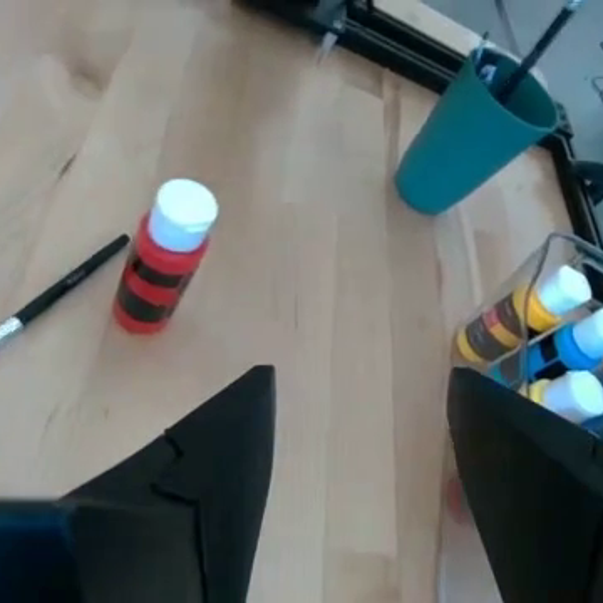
To wedge a folded napkin into the gap between the white cap seen at [185, 213] and the teal cup, which side of the white cap seen at [185, 213] should it go against, from the camera's view: left or right?
Answer: right
Would a block dropped immediately to the image-right of the teal cup crowd the space between the teal cup and the white cap seen at [185, 213]?
Answer: no
First claim: the white cap seen at [185, 213] is nearer the camera than the teal cup. Second claim: the teal cup is nearer the camera than the white cap seen at [185, 213]. Which is true, the second claim or the first claim?
Answer: the first claim
For an observer way out past the white cap seen at [185, 213] and the teal cup, facing the camera, which would be the background object, the white cap seen at [185, 213] or the teal cup?
Answer: the white cap
